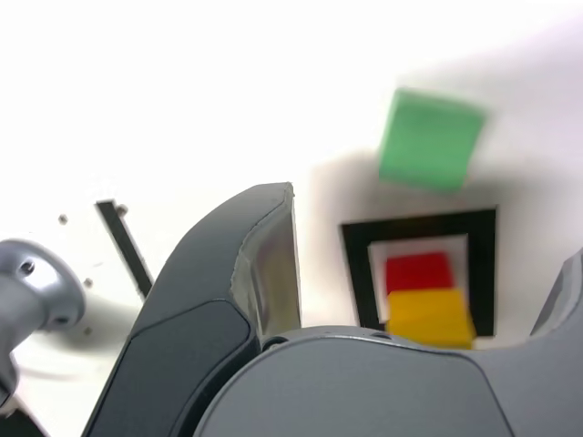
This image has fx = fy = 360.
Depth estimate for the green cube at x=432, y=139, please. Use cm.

16.5 centimetres

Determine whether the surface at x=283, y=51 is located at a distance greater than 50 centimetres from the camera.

No

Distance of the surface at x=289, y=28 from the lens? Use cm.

19.4 centimetres

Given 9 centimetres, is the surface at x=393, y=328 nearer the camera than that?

No

